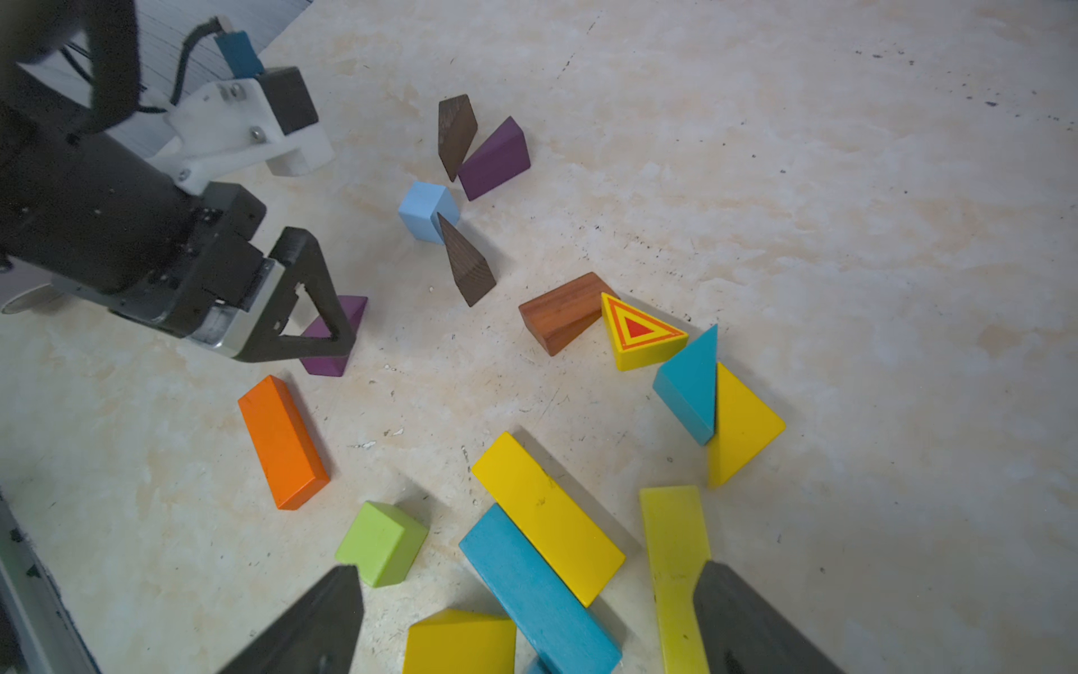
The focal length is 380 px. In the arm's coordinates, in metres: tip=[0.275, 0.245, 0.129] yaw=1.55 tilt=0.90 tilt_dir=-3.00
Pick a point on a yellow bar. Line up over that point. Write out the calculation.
Yellow bar: pixel (545, 517)
Where the gripper would land: (575, 558)
Gap right in the image ~ -0.014 m
Gap up in the image ~ 0.018 m
Image right, in the arm's axes = (cos(yaw), sin(yaw)) = (cos(1.55), sin(1.55)) = (0.021, 1.000)
Image up, in the arm's axes = (-sin(yaw), cos(yaw)) = (-1.000, 0.021)
Move = gap right * image right + gap up * image up = -0.014 * (0.021, 1.000) + 0.018 * (-1.000, 0.021) = (-0.018, -0.014) m
Target = tip + move = (0.275, 0.245) + (-0.018, -0.014) = (0.257, 0.231) m
Distance to move = sqrt((-0.018)**2 + (-0.014)**2) = 0.023 m
Lined up before moving (within 0.02 m)? 0.023 >= 0.02, so no
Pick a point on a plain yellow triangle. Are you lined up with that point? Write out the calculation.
Plain yellow triangle: pixel (744, 423)
Where the gripper would land: (575, 558)
Gap right in the image ~ 0.085 m
Gap up in the image ~ 0.056 m
Image right, in the arm's axes = (cos(yaw), sin(yaw)) = (cos(1.55), sin(1.55)) = (0.021, 1.000)
Image up, in the arm's axes = (-sin(yaw), cos(yaw)) = (-1.000, 0.021)
Move = gap right * image right + gap up * image up = 0.085 * (0.021, 1.000) + 0.056 * (-1.000, 0.021) = (-0.054, 0.086) m
Target = tip + move = (0.275, 0.245) + (-0.054, 0.086) = (0.221, 0.331) m
Distance to move = sqrt((-0.054)**2 + 0.086**2) = 0.102 m
Lined up (within 0.02 m)? 0.102 >= 0.02, so no
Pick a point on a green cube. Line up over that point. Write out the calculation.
Green cube: pixel (382, 542)
Where the gripper would land: (575, 558)
Gap right in the image ~ -0.096 m
Gap up in the image ~ 0.006 m
Image right, in the arm's axes = (cos(yaw), sin(yaw)) = (cos(1.55), sin(1.55)) = (0.021, 1.000)
Image up, in the arm's axes = (-sin(yaw), cos(yaw)) = (-1.000, 0.021)
Move = gap right * image right + gap up * image up = -0.096 * (0.021, 1.000) + 0.006 * (-1.000, 0.021) = (-0.008, -0.096) m
Target = tip + move = (0.275, 0.245) + (-0.008, -0.096) = (0.267, 0.149) m
Distance to move = sqrt((-0.008)**2 + (-0.096)**2) = 0.096 m
Lined up before moving (within 0.02 m)? 0.096 >= 0.02, so no
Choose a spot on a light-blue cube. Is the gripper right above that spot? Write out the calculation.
Light-blue cube: pixel (425, 209)
Where the gripper would land: (575, 558)
Gap right in the image ~ -0.098 m
Gap up in the image ~ 0.210 m
Image right, in the arm's axes = (cos(yaw), sin(yaw)) = (cos(1.55), sin(1.55)) = (0.021, 1.000)
Image up, in the arm's axes = (-sin(yaw), cos(yaw)) = (-1.000, 0.021)
Move = gap right * image right + gap up * image up = -0.098 * (0.021, 1.000) + 0.210 * (-1.000, 0.021) = (-0.212, -0.094) m
Target = tip + move = (0.275, 0.245) + (-0.212, -0.094) = (0.063, 0.151) m
Distance to move = sqrt((-0.212)**2 + (-0.094)**2) = 0.232 m
Lined up (within 0.02 m)? 0.232 >= 0.02, so no
